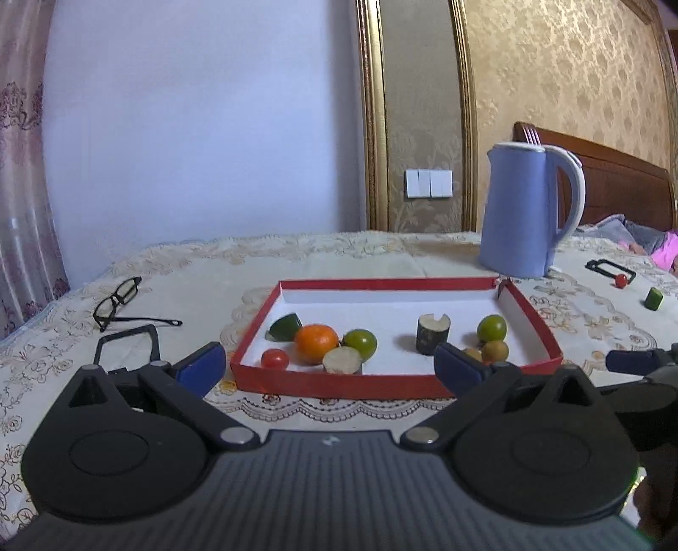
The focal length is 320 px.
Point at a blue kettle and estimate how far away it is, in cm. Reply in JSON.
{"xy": [521, 236], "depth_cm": 46.6}
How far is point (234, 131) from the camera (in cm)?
93.5
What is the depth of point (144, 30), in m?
0.743
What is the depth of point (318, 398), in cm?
26.7
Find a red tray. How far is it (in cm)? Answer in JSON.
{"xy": [384, 307], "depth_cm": 41.2}
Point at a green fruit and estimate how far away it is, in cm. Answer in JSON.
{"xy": [359, 339], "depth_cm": 29.8}
